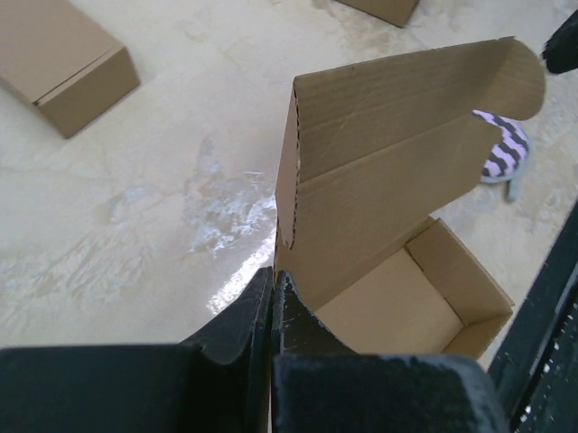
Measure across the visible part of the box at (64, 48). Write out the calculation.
Physical size ≈ 9.4 cm
Edges: (21, 99), (89, 19)
Size in pixels = √((89 − 21)² + (99 − 19)²) = 105 px
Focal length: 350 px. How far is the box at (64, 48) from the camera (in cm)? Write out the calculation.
Depth = focal length × physical size ÷ size in pixels = 350 × 9.4 ÷ 105 = 31.3 cm
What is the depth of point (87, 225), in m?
0.305
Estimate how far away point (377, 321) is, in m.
0.296
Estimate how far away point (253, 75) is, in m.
0.379
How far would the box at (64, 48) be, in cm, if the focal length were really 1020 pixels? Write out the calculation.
Depth = focal length × physical size ÷ size in pixels = 1020 × 9.4 ÷ 105 = 91.3 cm
